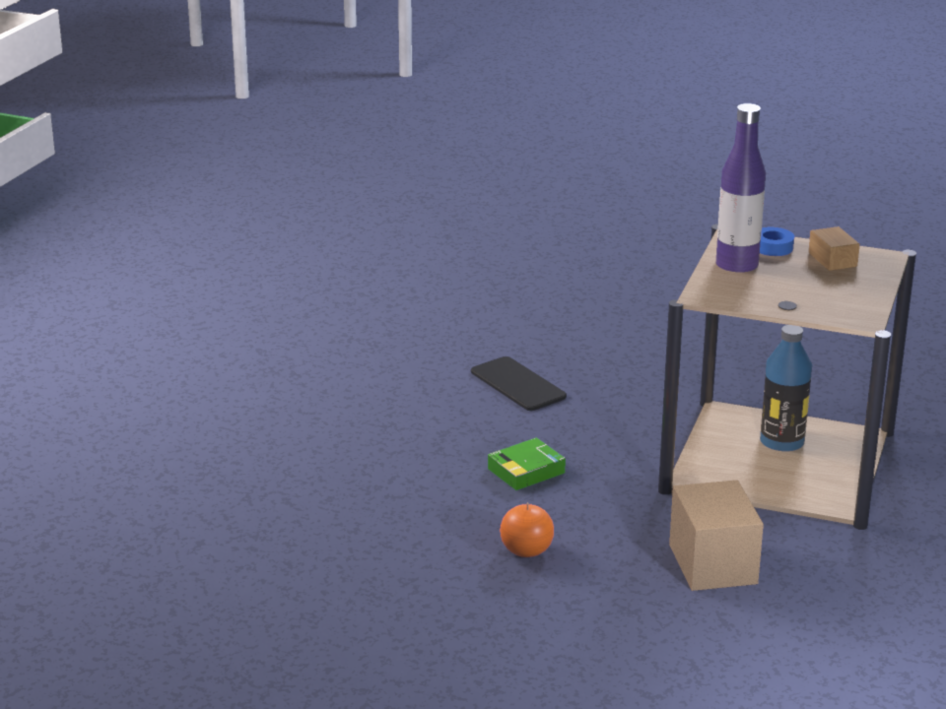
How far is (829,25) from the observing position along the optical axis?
454.7 centimetres

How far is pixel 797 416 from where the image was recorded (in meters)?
2.73

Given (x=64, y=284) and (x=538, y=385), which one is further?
(x=64, y=284)

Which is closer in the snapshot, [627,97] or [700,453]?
[700,453]

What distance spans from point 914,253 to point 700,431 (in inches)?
16.13

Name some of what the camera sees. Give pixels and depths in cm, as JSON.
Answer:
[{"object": "block", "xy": [834, 248], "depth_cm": 260.2}, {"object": "box", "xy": [526, 464], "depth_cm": 268.0}]

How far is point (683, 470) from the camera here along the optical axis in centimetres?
270.2

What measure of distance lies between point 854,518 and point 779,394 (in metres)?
0.23

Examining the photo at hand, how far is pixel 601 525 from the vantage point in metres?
2.59

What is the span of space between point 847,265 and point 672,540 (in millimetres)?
463

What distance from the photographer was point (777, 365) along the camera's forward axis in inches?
106.23

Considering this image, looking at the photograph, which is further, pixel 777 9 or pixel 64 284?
pixel 777 9

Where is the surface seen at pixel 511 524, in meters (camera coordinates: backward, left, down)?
(-2.487, -0.052, 0.225)

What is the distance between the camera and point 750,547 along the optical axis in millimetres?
2432

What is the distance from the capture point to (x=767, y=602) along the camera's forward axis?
7.964ft

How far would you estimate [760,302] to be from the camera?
252.8 cm

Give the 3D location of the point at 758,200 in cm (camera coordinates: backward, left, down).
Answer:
(-256.9, -39.0, -21.1)

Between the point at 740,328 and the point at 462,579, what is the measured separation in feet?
2.82
